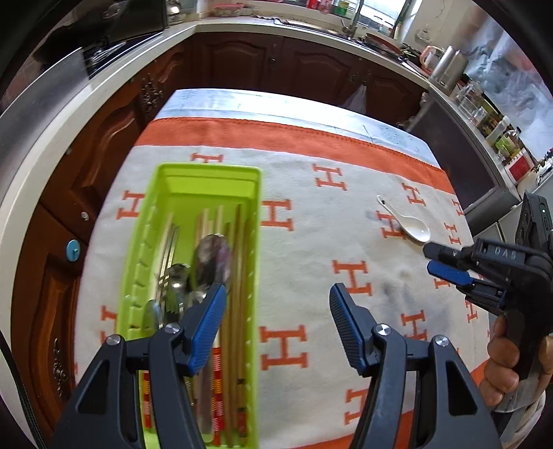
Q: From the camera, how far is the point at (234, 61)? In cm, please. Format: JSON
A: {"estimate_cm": 65.5}
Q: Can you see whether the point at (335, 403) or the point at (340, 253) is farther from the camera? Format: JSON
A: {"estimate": "point at (340, 253)"}
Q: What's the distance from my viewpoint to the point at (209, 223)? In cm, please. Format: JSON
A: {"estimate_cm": 22.4}
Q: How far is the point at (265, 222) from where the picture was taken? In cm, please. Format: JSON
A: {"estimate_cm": 24.5}
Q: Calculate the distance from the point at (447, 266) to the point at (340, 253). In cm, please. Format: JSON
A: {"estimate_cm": 13.2}
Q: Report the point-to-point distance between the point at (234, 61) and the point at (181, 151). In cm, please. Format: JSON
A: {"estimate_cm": 70.6}
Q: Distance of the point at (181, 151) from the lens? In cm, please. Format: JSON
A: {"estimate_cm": 27.3}
